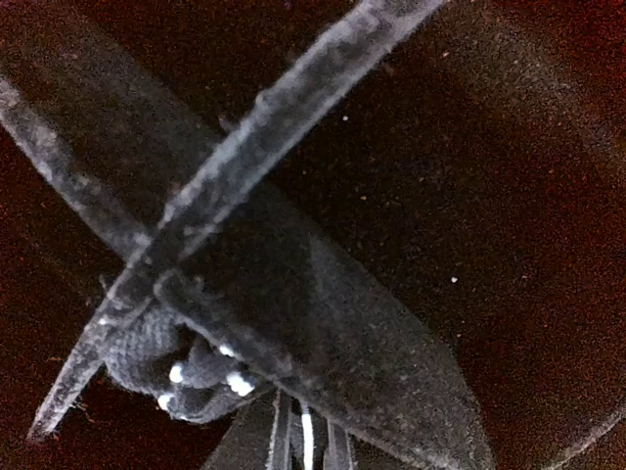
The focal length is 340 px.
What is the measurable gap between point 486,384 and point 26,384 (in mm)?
131

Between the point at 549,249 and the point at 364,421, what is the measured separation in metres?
0.08

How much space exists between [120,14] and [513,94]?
10.5 cm

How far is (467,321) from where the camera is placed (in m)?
0.10

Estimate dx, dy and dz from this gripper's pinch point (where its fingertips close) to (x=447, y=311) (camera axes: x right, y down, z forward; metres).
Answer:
(0.043, -0.007, 0.013)

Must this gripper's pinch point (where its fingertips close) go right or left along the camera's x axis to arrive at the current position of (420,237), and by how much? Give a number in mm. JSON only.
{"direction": "right", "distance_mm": 30}

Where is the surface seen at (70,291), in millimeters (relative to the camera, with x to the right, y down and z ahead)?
(-83, 20, 99)

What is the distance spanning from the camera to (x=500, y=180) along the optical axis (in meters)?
0.08

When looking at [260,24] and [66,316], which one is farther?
[66,316]

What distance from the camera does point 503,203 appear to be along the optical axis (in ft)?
0.27

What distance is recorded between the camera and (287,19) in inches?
2.67

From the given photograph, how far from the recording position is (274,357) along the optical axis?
0.04m

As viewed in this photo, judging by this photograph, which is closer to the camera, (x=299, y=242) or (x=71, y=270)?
(x=299, y=242)

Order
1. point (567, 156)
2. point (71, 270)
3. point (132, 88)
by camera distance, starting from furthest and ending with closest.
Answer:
point (71, 270) > point (567, 156) > point (132, 88)

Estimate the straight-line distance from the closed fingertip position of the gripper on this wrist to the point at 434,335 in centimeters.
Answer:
4.2

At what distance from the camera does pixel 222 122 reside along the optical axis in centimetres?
7.8

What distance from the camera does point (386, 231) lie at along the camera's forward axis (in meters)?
0.09

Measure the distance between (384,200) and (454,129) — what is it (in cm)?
2.5

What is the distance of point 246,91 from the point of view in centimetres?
7.5

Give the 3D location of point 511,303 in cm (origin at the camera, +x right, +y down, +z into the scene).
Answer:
(6.5, 2.1, 8.9)

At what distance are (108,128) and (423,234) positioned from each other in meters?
0.08

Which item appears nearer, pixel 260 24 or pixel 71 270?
pixel 260 24

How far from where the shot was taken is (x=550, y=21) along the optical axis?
0.199ft

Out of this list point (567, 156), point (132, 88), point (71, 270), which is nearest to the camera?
point (132, 88)

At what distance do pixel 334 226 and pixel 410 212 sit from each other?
2.0 cm

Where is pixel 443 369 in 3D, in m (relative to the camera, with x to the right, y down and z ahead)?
(0.036, 0.034, 0.076)
